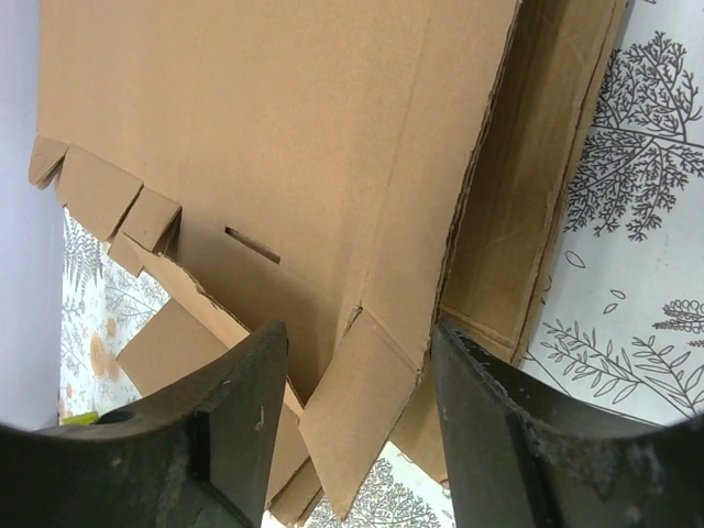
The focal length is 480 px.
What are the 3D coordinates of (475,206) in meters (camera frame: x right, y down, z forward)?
(0.045, -0.021, 0.174)

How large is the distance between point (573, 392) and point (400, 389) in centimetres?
6.2

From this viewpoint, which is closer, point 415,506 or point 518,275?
point 518,275

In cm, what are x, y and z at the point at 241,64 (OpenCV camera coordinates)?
(-6.0, -10.9, 26.2)

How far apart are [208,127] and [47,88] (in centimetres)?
34.3

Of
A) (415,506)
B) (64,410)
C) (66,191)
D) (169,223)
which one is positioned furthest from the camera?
(64,410)

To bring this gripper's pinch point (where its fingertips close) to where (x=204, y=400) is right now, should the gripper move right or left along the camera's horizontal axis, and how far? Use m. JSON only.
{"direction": "left", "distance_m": 0.028}

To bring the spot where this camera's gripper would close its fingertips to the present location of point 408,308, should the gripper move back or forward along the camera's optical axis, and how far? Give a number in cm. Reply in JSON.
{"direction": "forward", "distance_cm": 2.3}

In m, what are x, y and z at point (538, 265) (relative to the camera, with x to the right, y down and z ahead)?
(0.065, 0.001, 0.164)

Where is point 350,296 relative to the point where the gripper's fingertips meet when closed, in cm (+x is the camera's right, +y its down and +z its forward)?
(-0.3, -0.6, 6.0)

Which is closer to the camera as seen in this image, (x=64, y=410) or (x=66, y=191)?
(x=66, y=191)

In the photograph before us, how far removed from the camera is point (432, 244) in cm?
16.7

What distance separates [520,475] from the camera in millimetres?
62

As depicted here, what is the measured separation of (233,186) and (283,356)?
0.16m

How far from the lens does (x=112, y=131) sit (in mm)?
397

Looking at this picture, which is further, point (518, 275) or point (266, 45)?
point (266, 45)

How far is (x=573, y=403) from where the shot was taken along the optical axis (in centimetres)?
8.0

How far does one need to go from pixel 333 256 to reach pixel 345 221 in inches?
0.68

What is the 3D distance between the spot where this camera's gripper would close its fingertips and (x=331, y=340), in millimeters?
69

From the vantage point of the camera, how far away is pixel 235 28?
265mm

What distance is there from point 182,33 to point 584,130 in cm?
26.2

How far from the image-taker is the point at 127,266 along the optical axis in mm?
362

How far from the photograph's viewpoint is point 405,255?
0.592 ft

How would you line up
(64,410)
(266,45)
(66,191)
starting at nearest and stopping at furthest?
(266,45)
(66,191)
(64,410)

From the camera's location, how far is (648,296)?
5.82 inches

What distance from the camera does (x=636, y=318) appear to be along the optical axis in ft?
0.49

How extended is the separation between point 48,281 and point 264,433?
64.9 centimetres
